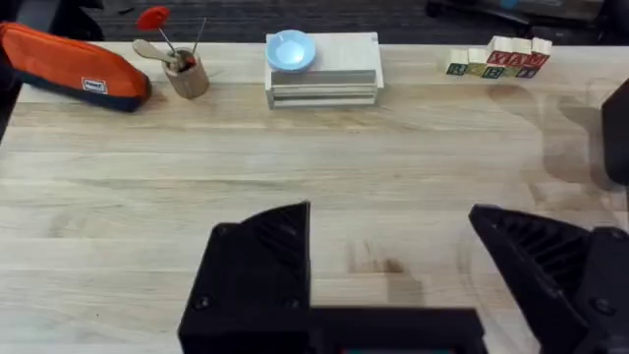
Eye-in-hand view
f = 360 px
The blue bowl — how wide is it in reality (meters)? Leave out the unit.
0.079
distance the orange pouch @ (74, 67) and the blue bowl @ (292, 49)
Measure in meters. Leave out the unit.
0.337
